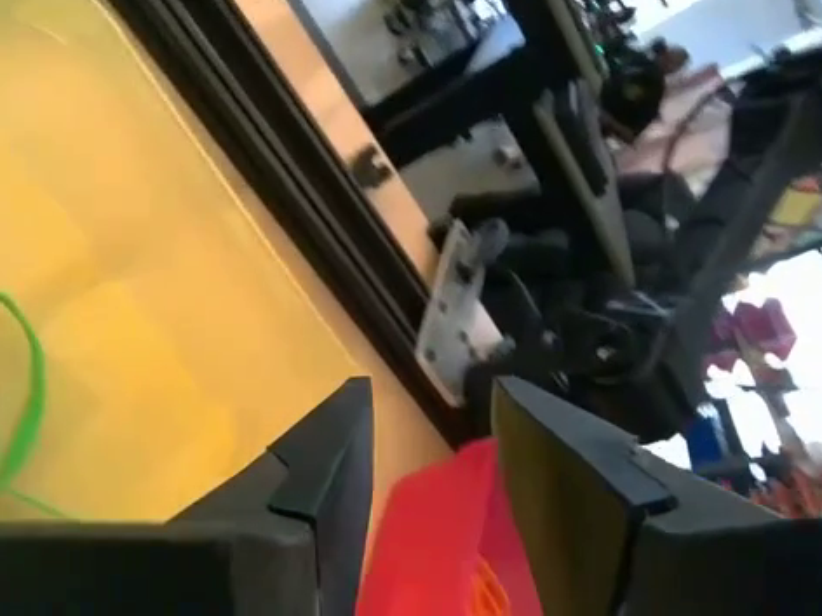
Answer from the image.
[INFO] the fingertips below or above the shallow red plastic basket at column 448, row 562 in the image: above
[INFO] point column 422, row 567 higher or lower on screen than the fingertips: lower
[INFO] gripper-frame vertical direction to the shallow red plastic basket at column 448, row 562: down
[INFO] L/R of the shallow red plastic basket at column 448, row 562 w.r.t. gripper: right
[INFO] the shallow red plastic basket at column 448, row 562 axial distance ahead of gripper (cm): 10.0
